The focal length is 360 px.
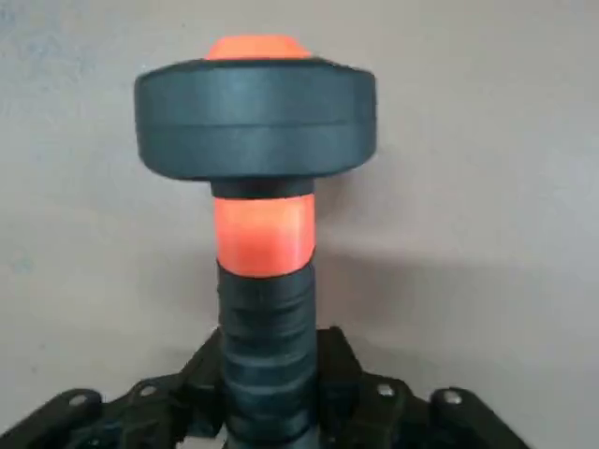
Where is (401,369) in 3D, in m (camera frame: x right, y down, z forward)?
(0.049, 0.070, 0.178)

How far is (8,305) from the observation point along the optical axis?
180 mm

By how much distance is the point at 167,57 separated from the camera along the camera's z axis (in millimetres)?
174

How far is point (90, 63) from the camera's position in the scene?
0.175 meters

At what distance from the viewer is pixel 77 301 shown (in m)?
0.179

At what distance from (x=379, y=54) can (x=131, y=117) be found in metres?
0.124

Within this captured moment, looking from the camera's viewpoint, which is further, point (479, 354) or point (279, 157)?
point (479, 354)

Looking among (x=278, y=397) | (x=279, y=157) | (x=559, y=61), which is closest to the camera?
(x=279, y=157)

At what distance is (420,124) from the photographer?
0.567 feet

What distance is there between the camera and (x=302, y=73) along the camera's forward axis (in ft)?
0.252

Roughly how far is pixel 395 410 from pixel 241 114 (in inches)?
3.16

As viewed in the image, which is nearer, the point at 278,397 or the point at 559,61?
the point at 278,397

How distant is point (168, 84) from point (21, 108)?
148 mm

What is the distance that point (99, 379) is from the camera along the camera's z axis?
18.1 cm

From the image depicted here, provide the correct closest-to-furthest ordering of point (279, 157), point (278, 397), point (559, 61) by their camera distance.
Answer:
point (279, 157), point (278, 397), point (559, 61)

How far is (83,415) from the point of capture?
0.290ft

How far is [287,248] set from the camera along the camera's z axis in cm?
9.5

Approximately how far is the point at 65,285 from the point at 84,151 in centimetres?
6.8

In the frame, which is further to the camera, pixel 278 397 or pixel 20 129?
pixel 20 129

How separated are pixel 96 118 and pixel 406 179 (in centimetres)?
15.4

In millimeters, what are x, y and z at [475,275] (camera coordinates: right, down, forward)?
(84, 23, 175)

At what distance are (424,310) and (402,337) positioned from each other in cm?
1.7

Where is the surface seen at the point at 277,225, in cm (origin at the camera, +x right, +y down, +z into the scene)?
(-0.6, -0.1, 9.2)
